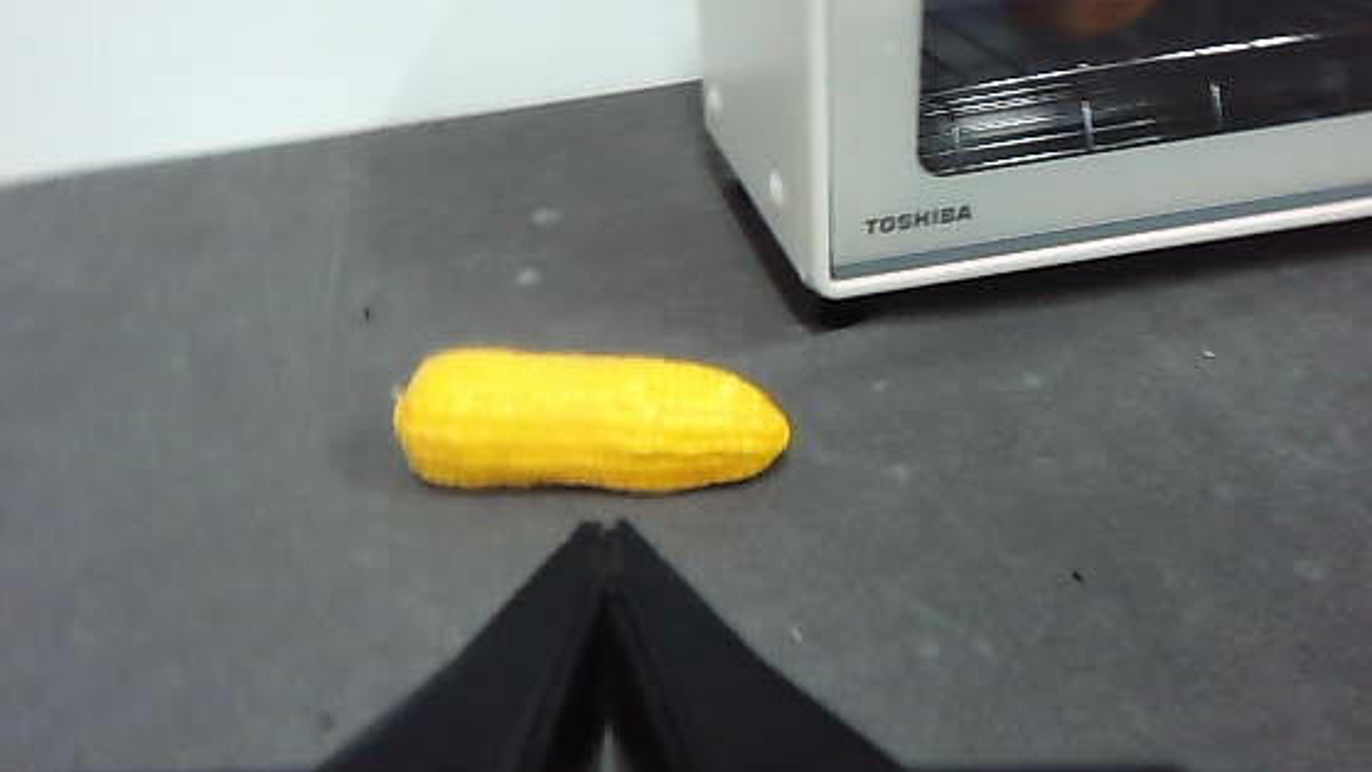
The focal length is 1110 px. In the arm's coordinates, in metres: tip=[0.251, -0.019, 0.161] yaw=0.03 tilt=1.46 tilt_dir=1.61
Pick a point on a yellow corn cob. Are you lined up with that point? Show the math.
Yellow corn cob: at (483, 416)
Where the gripper would land if lowered vertically: below the picture
Gap right in the picture ≈ -0.051 m
Gap up in the picture ≈ 0.224 m
Picture right, in the arm's axes = (cos(yaw), sin(yaw)) = (cos(0.03), sin(0.03)) = (1.000, 0.030)
Picture up, in the arm's axes = (-sin(yaw), cos(yaw)) = (-0.030, 1.000)
Move = gap right × picture right + gap up × picture up = -0.051 × (1.000, 0.030) + 0.224 × (-0.030, 1.000) = (-0.058, 0.222) m
Goal = tip + move = (0.251, -0.019) + (-0.058, 0.222) = (0.193, 0.203) m
Distance to move = √((-0.058)² + 0.222²) = 0.229 m
Lined up (within 0.02 m)? 0.229 ≥ 0.02, so no
